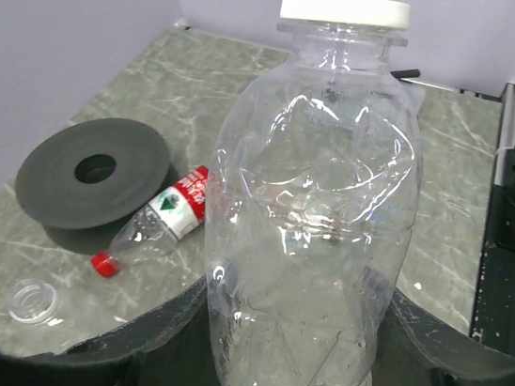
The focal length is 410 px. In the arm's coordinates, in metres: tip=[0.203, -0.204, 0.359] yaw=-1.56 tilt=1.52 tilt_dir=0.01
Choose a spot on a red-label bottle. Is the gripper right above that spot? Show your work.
Red-label bottle: pixel (168, 208)
Spot straight below the gripper: (302, 275)
Error right in the image: about -0.190 m
Error up in the image: about 0.254 m
Image right, in the arm's axes = (cos(yaw), sin(yaw)) = (cos(-1.56), sin(-1.56)) = (0.011, -1.000)
Image up, in the arm's axes = (-sin(yaw), cos(yaw)) = (1.000, 0.011)
Move = error right * image right + error up * image up = -0.190 * (0.011, -1.000) + 0.254 * (1.000, 0.011) = (0.252, 0.193) m
New position = tip + move = (0.203, -0.204) + (0.252, 0.193) = (0.455, -0.011) m
Length of the move = sqrt(0.252^2 + 0.193^2) = 0.317 m
Lined up (within 0.02 m)? 0.317 >= 0.02, so no
